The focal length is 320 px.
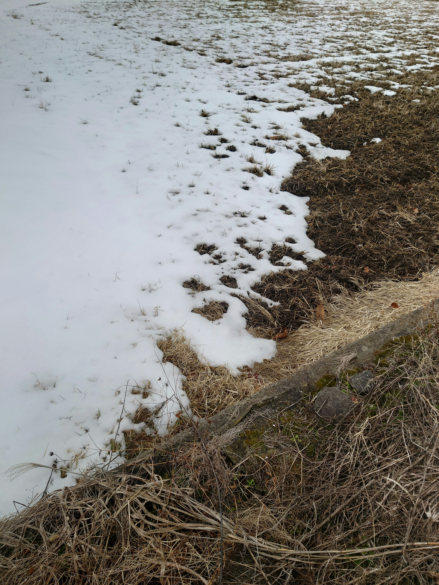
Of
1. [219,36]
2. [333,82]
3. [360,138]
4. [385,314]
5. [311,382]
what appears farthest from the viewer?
[219,36]

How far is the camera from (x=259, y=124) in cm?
548

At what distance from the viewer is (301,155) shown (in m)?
4.89

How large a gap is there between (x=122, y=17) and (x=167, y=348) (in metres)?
11.8

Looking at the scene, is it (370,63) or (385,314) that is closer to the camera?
(385,314)

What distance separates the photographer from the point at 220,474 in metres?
1.62

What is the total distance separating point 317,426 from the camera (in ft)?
5.95

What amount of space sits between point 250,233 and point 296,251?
56 cm

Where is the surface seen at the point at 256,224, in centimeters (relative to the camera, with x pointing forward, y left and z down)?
(383, -44, -82)

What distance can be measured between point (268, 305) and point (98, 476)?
1.99 m

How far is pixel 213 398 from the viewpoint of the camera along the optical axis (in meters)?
2.37

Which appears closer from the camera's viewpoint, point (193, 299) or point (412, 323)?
point (412, 323)

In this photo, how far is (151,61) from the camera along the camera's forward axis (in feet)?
23.5

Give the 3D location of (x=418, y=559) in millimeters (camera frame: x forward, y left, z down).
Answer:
(1225, -763, 1023)

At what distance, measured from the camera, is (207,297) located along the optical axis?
3094mm

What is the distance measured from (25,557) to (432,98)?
8.48 metres

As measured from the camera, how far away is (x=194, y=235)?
3.61 metres

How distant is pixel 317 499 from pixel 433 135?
5.76 metres

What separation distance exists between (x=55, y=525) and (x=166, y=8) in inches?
579

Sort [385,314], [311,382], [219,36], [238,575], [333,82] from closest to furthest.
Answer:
[238,575]
[311,382]
[385,314]
[333,82]
[219,36]

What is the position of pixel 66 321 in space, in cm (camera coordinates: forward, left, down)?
(269, 129, 24)

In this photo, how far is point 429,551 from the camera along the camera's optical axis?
124 centimetres

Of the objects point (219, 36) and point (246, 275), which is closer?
point (246, 275)
